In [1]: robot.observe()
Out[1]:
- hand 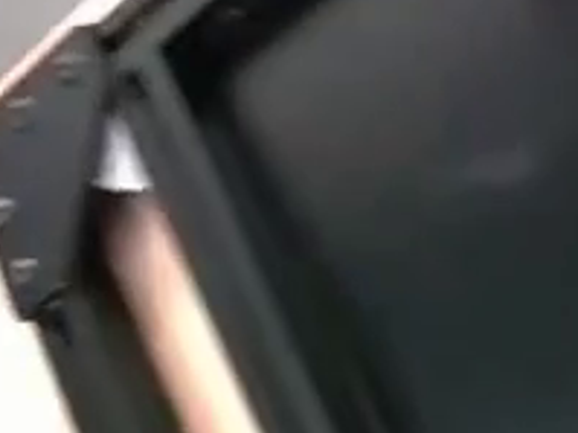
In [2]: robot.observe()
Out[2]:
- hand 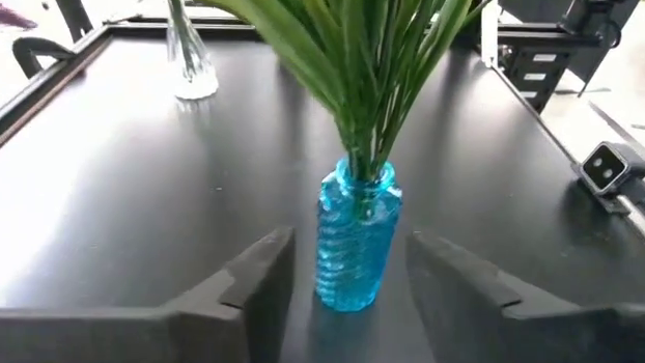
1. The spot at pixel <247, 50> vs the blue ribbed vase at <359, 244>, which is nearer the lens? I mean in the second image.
Pretty sure it's the blue ribbed vase at <359, 244>.
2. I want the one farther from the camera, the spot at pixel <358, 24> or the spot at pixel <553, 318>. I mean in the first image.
That would be the spot at pixel <358, 24>.
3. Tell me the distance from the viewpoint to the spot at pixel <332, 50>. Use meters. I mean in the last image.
Roughly 0.126 meters from the viewpoint.
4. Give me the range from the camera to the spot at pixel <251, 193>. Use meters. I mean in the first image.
Its depth is about 0.255 meters.
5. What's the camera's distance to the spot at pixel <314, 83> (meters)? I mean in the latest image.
It's roughly 0.139 meters from the lens.
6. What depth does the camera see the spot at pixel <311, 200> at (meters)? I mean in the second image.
About 0.366 meters from the camera.
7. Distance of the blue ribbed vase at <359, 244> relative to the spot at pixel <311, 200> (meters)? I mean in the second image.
roughly 0.160 meters
